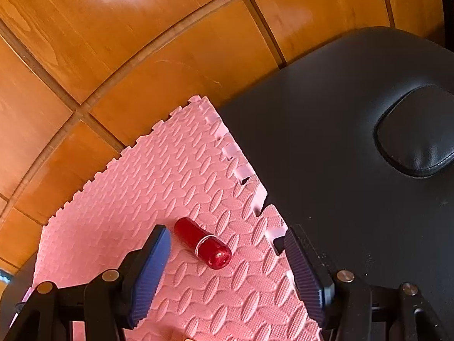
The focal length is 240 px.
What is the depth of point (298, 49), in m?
0.441
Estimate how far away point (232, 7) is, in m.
0.363
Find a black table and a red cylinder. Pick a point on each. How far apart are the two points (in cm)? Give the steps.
Black table: at (367, 185), depth: about 20.8 cm
Red cylinder: at (202, 242), depth: about 20.6 cm
Difference in the image plane: about 17.0 cm
Depth difference = 20.8 - 20.6 = 0.2 cm
Total distance = sqrt(difference in the image plane^2 + depth difference^2) = sqrt(17.0^2 + 0.2^2) = 17.0 cm
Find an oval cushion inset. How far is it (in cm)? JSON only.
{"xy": [425, 137], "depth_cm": 19.4}
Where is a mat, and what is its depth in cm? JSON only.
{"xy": [163, 166], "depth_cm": 35.7}
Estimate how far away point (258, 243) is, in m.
0.208
